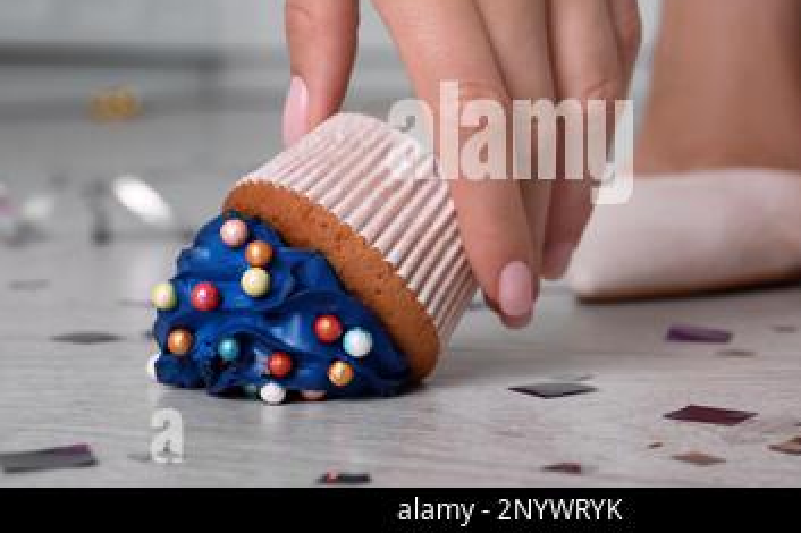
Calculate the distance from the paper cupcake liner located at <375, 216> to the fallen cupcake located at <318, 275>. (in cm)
2.1cm

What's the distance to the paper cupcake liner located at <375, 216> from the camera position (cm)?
55.7cm

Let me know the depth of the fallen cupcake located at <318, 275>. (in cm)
54.7cm

